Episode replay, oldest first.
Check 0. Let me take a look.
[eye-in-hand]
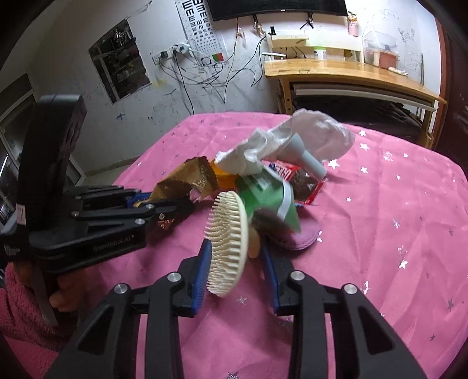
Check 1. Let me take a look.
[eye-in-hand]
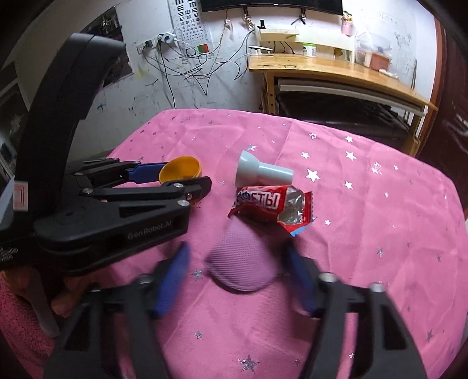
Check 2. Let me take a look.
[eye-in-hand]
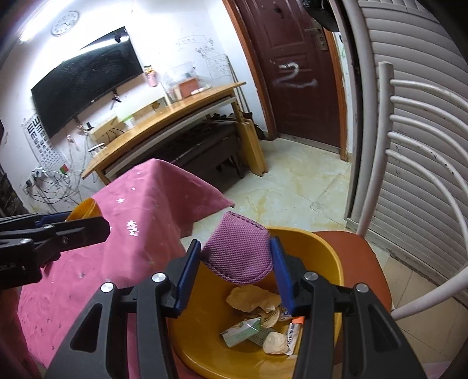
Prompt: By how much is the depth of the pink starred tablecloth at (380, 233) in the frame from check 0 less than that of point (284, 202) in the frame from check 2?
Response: 41.4 inches

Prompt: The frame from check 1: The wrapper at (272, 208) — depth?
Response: 4.1 inches

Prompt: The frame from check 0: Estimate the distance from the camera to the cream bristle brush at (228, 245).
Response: 4.1 inches

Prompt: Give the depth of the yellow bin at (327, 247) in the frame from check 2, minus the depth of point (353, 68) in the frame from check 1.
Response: -17.2 inches

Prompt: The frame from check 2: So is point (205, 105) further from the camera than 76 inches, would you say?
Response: nope

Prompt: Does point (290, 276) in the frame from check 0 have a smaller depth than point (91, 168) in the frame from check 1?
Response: yep

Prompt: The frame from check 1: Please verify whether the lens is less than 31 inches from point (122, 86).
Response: nope

